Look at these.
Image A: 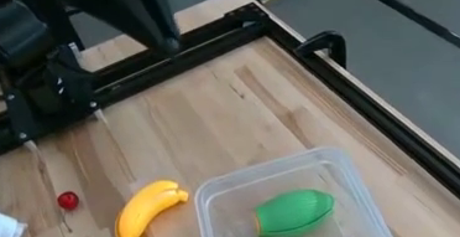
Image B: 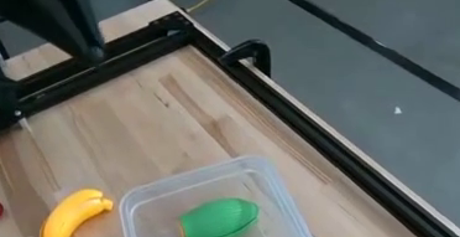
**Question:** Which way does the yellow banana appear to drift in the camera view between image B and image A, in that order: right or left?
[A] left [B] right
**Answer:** B

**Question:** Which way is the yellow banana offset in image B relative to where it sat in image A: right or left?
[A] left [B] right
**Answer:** A

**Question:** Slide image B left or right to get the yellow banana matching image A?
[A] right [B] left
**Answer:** A

